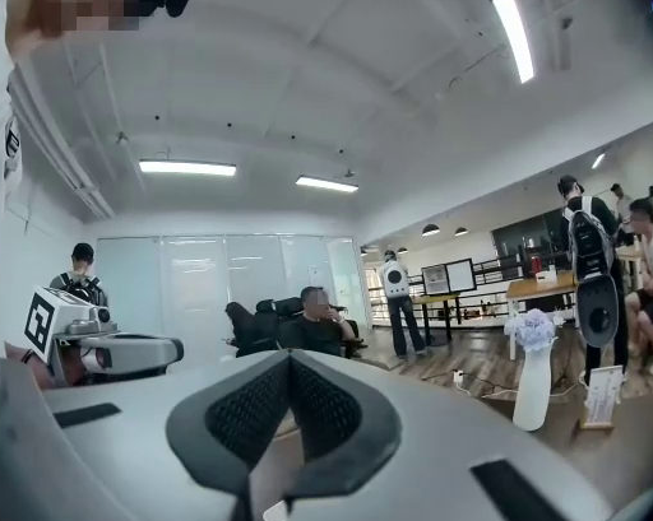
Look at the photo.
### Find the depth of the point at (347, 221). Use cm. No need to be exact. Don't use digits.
four hundred ninety-five centimetres

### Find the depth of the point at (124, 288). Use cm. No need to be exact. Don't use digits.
one hundred ninety-eight centimetres

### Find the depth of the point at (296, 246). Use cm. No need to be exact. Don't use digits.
three hundred ninety-five centimetres

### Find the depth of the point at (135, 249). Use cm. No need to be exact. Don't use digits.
two hundred nineteen centimetres

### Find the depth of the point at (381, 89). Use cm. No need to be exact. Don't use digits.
two hundred thirty-one centimetres

